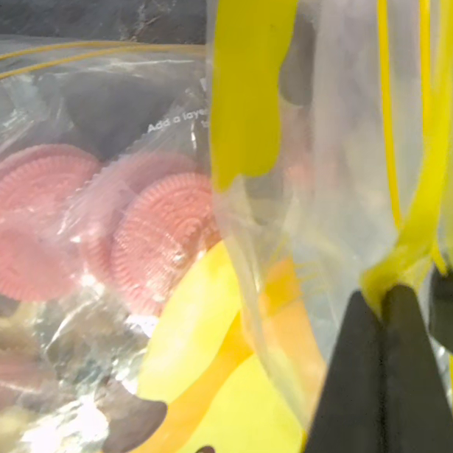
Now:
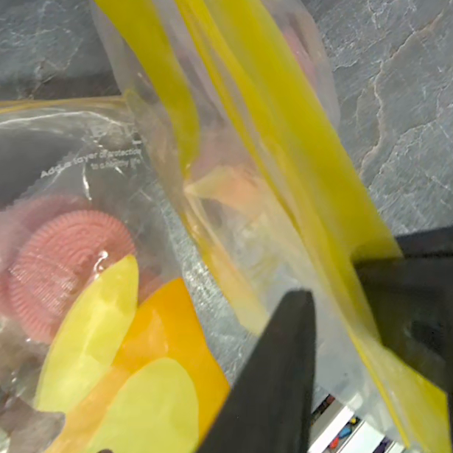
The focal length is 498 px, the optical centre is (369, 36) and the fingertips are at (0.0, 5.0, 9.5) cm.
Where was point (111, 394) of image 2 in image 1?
[216, 386]
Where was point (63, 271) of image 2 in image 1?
[170, 241]
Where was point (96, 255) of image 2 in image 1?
[204, 226]
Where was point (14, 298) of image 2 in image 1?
[117, 268]
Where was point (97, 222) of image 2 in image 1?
[205, 187]
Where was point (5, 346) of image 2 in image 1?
[102, 316]
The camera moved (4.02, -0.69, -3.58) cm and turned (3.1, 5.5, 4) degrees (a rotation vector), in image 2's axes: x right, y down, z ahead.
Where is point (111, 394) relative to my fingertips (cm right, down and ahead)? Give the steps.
Match in image 1: (216, 386)
Lens distortion: small
With the camera's turn undone = (216, 386) rotated by (-3.1, -5.5, -4) degrees = (182, 453)
Parallax in x = 182 - 111 = 71 px
Pixels from centre = 182 - 369 = -187 px
Depth = (focal length * move right - pixels from centre * move ahead) / parallax = (498 * 4.02 - (-187) * (-3.58)) / 71 = (2001.96 - 669.46) / 71 = 1332.5 / 71 = 18.8 cm
Right of the camera ≈ -9.8 cm
Down from the camera ≈ 12.7 cm
Offset = (right, down, depth) - fingertips = (-9.8, 12.7, 18.8) - (0.0, 5.0, 9.5) = (-9.8, 7.7, 9.3) cm
Would the fingertips close on that exact spot? no
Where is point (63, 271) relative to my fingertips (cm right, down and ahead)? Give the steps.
Match in image 1: (170, 241)
Lens distortion: small
With the camera's turn undone = (170, 241) rotated by (-3.1, -5.5, -4) degrees = (123, 299)
Parallax in x = 123 - 63 = 60 px
Pixels from centre = 123 - 369 = -246 px
Depth = (focal length * move right - pixels from centre * move ahead) / parallax = (498 * 4.02 - (-246) * (-3.58)) / 60 = (2001.96 - 880.68) / 60 = 1121.28 / 60 = 18.7 cm
Right of the camera ≈ -11.5 cm
Down from the camera ≈ 8.3 cm
Offset = (right, down, depth) - fingertips = (-11.5, 8.3, 18.7) - (0.0, 5.0, 9.5) = (-11.5, 3.3, 9.2) cm
Would the fingertips close on that exact spot? no
